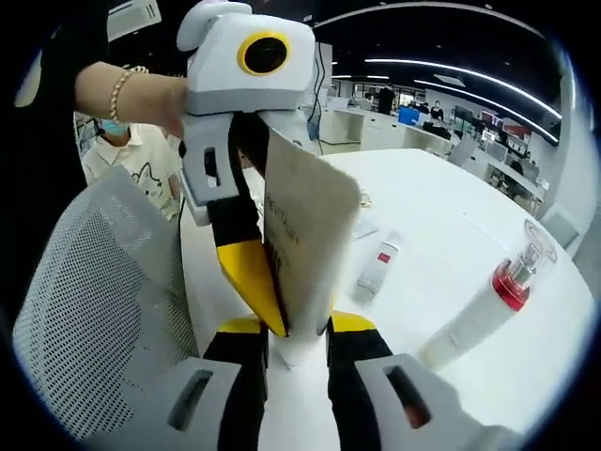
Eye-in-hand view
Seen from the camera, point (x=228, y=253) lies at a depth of 8 cm.
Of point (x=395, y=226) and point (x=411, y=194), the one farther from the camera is point (x=411, y=194).
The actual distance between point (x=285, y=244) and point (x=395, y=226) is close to 33 cm.
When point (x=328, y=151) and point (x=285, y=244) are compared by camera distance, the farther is point (x=328, y=151).
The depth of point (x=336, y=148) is 341 cm.
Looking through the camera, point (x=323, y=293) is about 6 cm away.
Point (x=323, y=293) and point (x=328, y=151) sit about 350 cm from each other.
